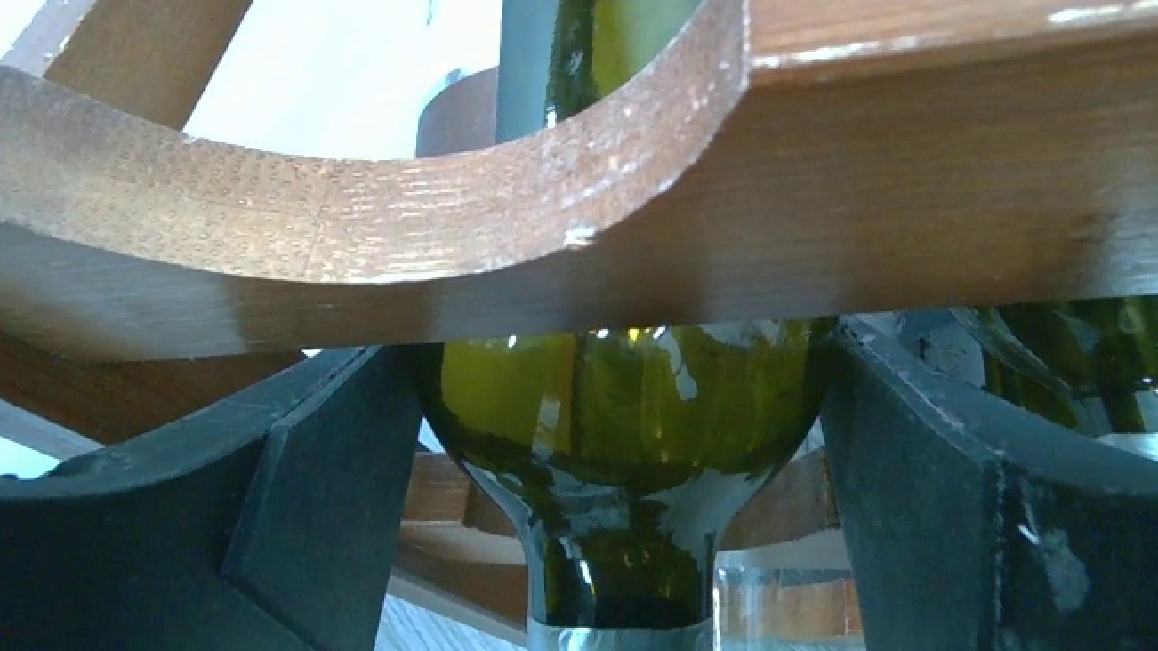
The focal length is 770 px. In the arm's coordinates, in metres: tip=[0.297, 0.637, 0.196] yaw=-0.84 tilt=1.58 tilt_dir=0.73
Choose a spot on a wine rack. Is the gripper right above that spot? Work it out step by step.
Wine rack: pixel (961, 112)
Going straight down, the gripper lands at: (618, 326)
Gap right in the image ≈ 0.047 m
Gap up in the image ≈ -0.045 m (measured parallel to the ground, though from here the point appears above the landing spot)
Image right, in the arm's axes = (cos(yaw), sin(yaw)) = (cos(-0.84), sin(-0.84)) = (0.667, -0.745)
Image up, in the arm's axes = (-sin(yaw), cos(yaw)) = (0.745, 0.667)
Move = gap right × image right + gap up × image up = 0.047 × (0.667, -0.745) + (-0.045) × (0.745, 0.667) = (-0.002, -0.065) m
Goal = tip + move = (0.297, 0.637) + (-0.002, -0.065) = (0.295, 0.572) m
Distance to move = √((-0.002)² + (-0.065)²) = 0.065 m
Lined up (within 0.02 m)? 0.065 ≥ 0.02, so no
